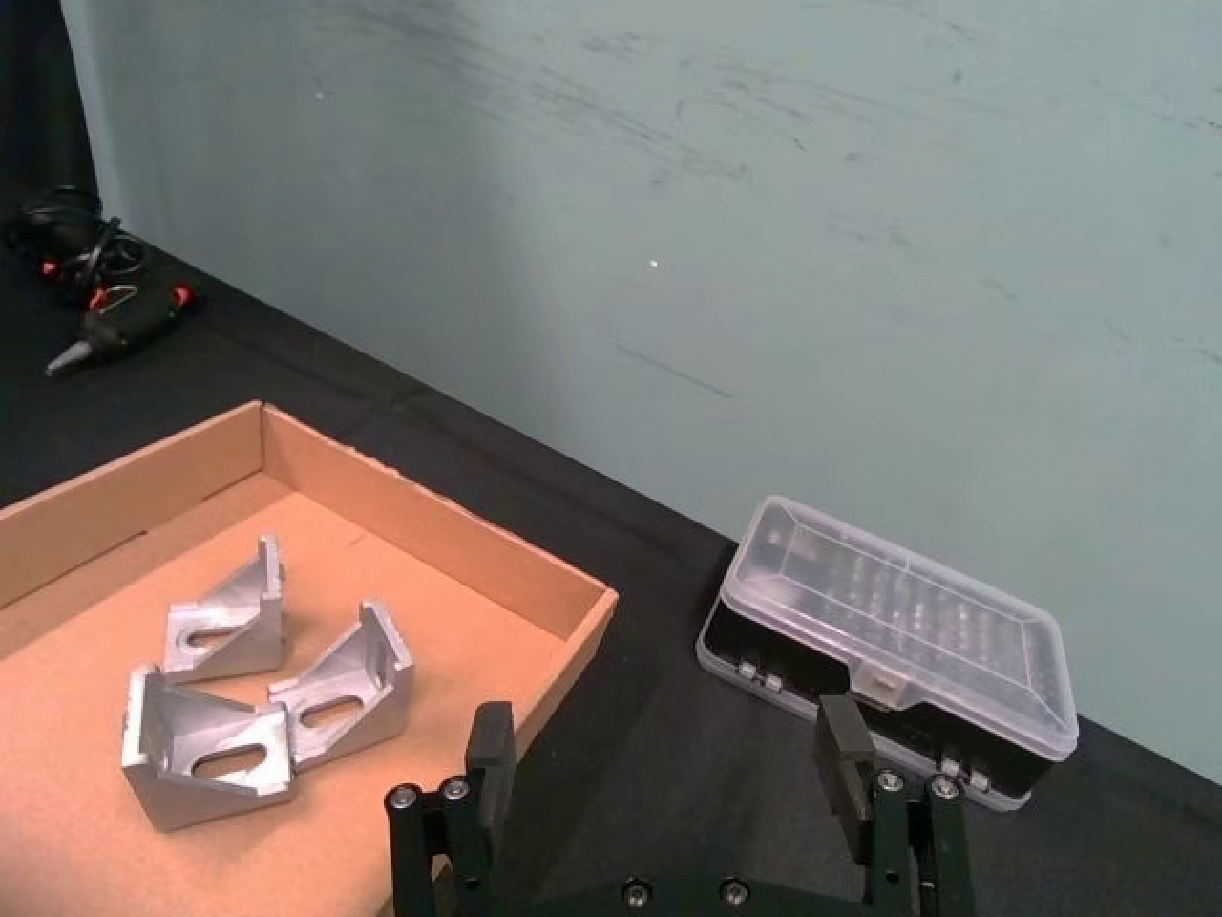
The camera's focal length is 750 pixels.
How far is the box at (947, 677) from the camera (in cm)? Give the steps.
True size ~ 15.1 cm
Edge pixels: (727, 578), (1075, 735)
Size in the image = sqrt((1075 - 727)**2 + (735 - 578)**2) = 382 px
Depth = focal length * true size / size in the image = 750 * 15.1 / 382 = 29.6 cm
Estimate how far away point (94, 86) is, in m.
0.884
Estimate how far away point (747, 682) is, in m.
0.336
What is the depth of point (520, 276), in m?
0.742
